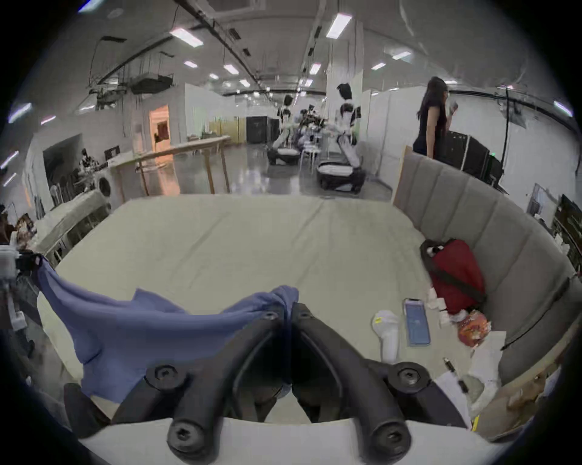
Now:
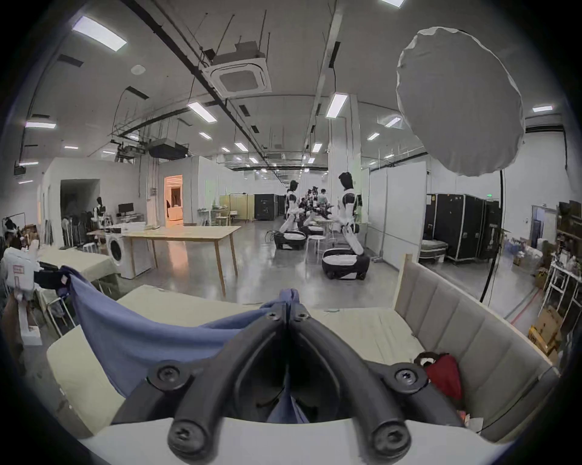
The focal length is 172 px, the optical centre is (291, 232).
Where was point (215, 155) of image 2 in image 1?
[202, 83]
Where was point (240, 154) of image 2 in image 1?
[230, 79]
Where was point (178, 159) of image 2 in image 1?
[162, 90]
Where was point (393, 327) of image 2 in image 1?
[392, 218]
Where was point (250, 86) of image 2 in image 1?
[241, 5]
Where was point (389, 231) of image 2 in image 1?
[387, 151]
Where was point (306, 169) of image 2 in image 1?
[303, 92]
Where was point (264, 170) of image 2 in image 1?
[256, 94]
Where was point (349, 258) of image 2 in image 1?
[345, 170]
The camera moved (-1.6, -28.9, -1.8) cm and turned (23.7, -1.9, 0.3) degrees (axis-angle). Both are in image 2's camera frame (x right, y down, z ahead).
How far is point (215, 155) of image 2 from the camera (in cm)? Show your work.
Same point in image 1: (202, 83)
Lens distortion: too large to triangulate
Depth by eye: about 720.9 cm
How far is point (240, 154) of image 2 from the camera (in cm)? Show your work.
Same point in image 1: (230, 79)
Lens distortion: too large to triangulate
Depth by eye: about 733.9 cm
